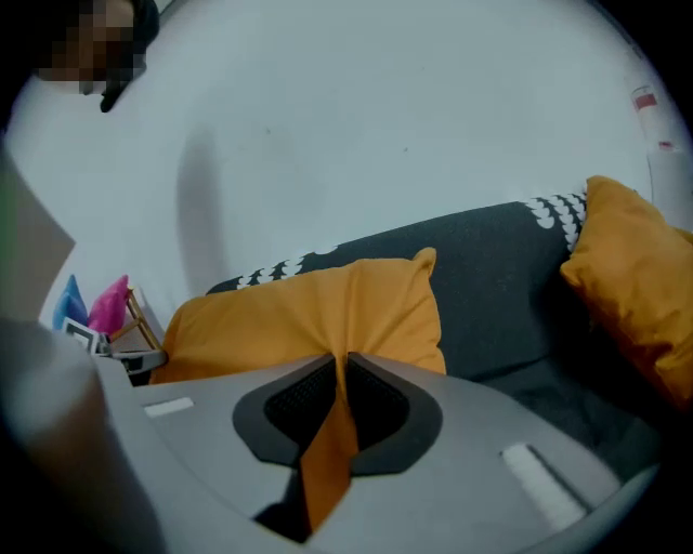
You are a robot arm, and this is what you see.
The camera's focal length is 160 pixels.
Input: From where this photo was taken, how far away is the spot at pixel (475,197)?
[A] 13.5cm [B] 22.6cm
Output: B
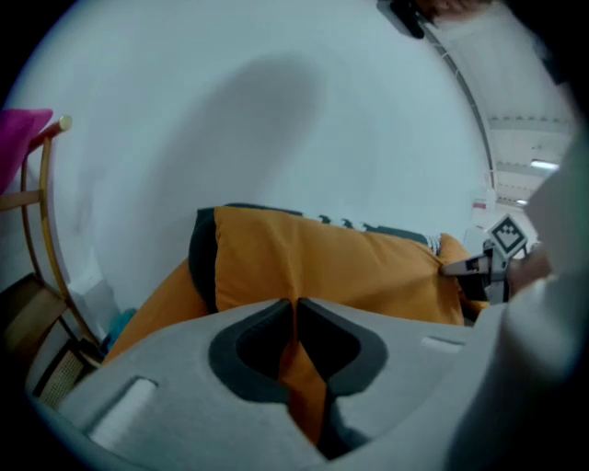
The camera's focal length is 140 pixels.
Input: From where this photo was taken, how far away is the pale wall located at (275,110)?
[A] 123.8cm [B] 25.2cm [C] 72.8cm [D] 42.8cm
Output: B
